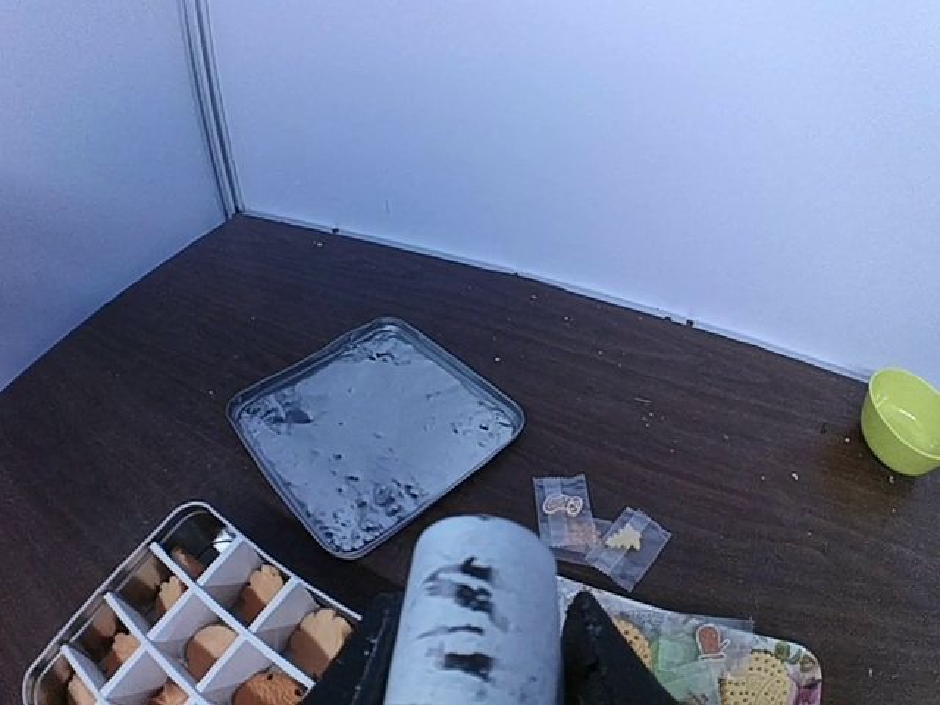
If the camera may only move in a straight line, which of the grey cylinder at (478, 630) or the golden cookie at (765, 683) is the shorter trip to bump? the grey cylinder
If a laser pointer's dot moved from the grey cylinder at (478, 630) to the golden cookie on a screen displaying this picture, would it travel right or left? right
If objects are stored in an array ordered by image column, with index 0 at the left, which gets index 0: the grey cylinder at (478, 630) or the golden cookie? the grey cylinder
Considering only the grey cylinder at (478, 630) and the golden cookie, is the grey cylinder at (478, 630) in the foreground or the background? the foreground
